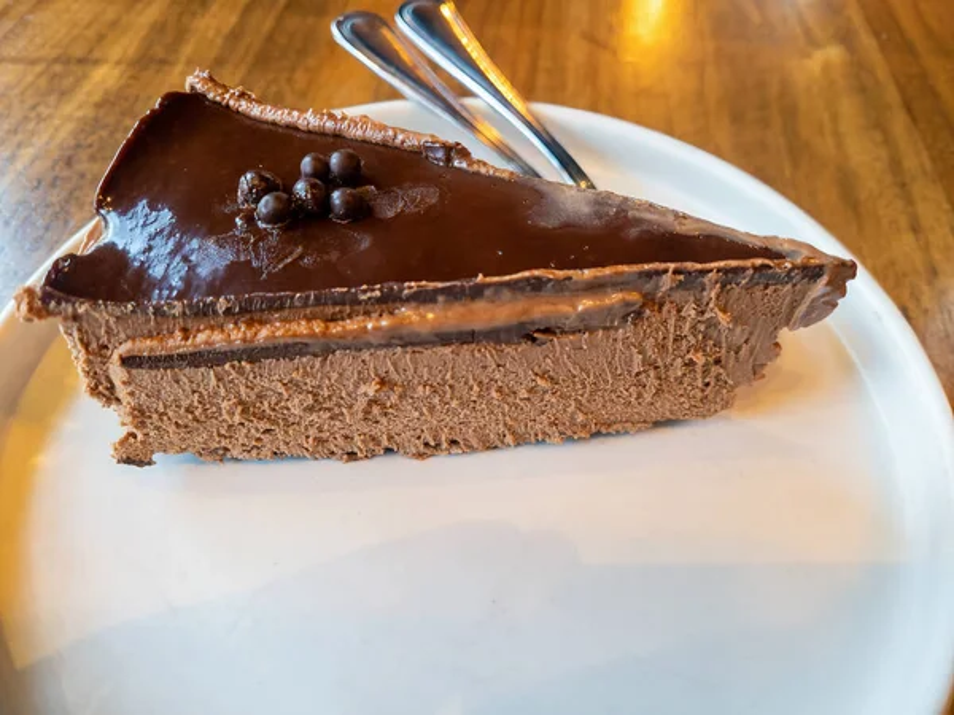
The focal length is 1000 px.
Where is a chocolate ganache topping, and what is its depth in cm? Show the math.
Pixel: (325, 251)
Opposite edges: (96, 207), (783, 258)
Apparent span = sqrt((783 - 96)^2 + (258 - 207)^2) = 689 px
Real span ≈ 10.9 cm
Depth = focal length * real span / apparent span = 1000 * 10.9 / 689 = 15.8 cm
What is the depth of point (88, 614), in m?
0.16
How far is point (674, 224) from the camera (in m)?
0.16
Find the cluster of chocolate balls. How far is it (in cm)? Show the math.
Pixel: (307, 191)
Opposite edges: (239, 200), (360, 181)
Apparent span = sqrt((360 - 239)^2 + (200 - 181)^2) = 122 px
Real span ≈ 1.9 cm
Depth = focal length * real span / apparent span = 1000 * 1.9 / 122 = 15.6 cm
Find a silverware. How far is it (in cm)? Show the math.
Pixel: (415, 78)
Opposite edges: (341, 16), (538, 175)
Apparent span = sqrt((538 - 341)^2 + (175 - 16)^2) = 253 px
Real span ≈ 5.6 cm
Depth = focal length * real span / apparent span = 1000 * 5.6 / 253 = 22.1 cm
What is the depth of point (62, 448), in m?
0.17
